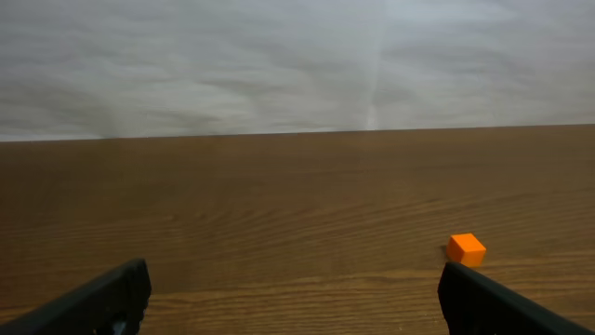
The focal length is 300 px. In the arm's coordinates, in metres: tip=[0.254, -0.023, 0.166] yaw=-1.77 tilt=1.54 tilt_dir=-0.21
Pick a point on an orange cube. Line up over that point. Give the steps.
Orange cube: at (465, 248)
Where the gripper would land: below the image
Gap right in the image ~ 0.180 m
Gap up in the image ~ 0.183 m
Image right, in the arm's axes = (cos(yaw), sin(yaw)) = (cos(-1.77), sin(-1.77)) = (-0.198, -0.980)
Image up, in the arm's axes = (-sin(yaw), cos(yaw)) = (0.980, -0.198)
Move = gap right * image right + gap up * image up = 0.180 * (-0.198, -0.980) + 0.183 * (0.980, -0.198) = (0.144, -0.213) m
Target = tip + move = (0.254, -0.023) + (0.144, -0.213) = (0.398, -0.236) m
Length of the move = sqrt(0.144**2 + (-0.213)**2) = 0.257 m
Already lined up (within 0.02 m)? 0.257 >= 0.02, so no
